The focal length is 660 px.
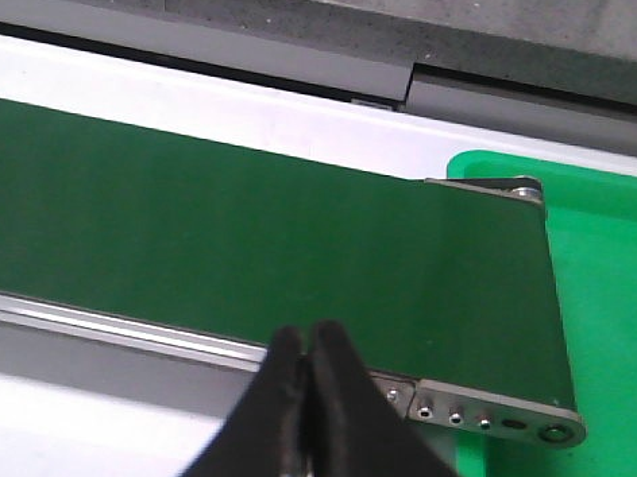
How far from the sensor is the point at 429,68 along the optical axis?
22.51 inches

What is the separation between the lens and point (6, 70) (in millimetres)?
550

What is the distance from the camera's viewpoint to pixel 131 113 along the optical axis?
0.54 metres

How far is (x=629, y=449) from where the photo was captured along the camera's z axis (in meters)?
0.38

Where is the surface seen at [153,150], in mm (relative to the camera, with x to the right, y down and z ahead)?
(-102, -55, 406)

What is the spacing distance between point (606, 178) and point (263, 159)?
0.27m

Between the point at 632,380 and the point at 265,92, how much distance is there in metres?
0.36

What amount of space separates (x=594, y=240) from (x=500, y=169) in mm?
87

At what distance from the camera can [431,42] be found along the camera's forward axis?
1.766 feet

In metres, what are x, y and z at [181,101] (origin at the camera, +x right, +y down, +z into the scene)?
(-0.117, -0.117, 0.558)

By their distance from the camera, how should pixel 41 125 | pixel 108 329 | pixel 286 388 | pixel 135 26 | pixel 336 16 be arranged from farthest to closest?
1. pixel 135 26
2. pixel 336 16
3. pixel 41 125
4. pixel 108 329
5. pixel 286 388

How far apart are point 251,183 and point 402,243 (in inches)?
3.80

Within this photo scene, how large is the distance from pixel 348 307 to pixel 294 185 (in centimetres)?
9.6

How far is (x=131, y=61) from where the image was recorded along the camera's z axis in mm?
592

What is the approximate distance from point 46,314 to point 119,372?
6.6 centimetres

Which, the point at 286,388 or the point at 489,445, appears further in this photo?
the point at 489,445

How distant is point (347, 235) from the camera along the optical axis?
1.242 feet

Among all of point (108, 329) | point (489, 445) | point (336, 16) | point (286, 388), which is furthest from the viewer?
point (336, 16)

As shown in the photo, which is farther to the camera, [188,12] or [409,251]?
[188,12]

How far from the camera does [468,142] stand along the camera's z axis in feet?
1.90

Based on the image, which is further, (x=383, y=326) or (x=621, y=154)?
(x=621, y=154)

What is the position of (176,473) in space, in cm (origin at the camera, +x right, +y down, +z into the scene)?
(-7.0, 11.6, 33.7)

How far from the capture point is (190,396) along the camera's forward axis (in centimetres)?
36.7
